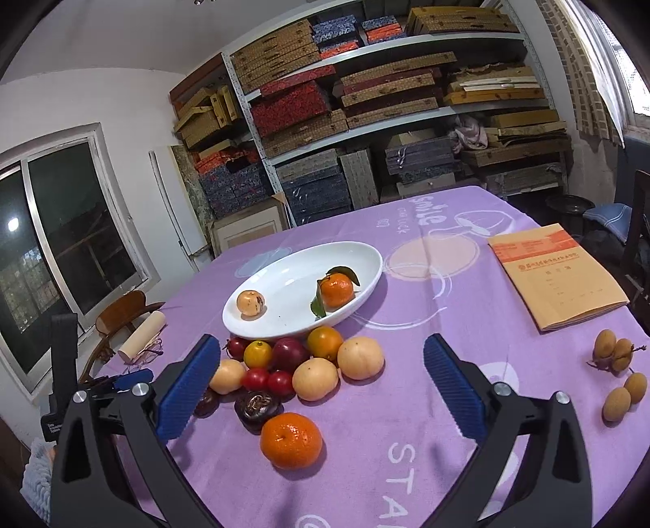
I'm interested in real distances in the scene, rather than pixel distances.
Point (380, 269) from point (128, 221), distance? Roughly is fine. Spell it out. One hundred fifty-eight centimetres
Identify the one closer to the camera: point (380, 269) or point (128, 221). Point (380, 269)
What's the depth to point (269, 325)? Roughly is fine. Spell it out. Thirty-four centimetres
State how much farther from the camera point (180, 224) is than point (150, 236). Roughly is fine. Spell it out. Twenty-one centimetres
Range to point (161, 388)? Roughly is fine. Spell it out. Seven centimetres
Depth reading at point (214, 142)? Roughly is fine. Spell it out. One hundred sixty-seven centimetres
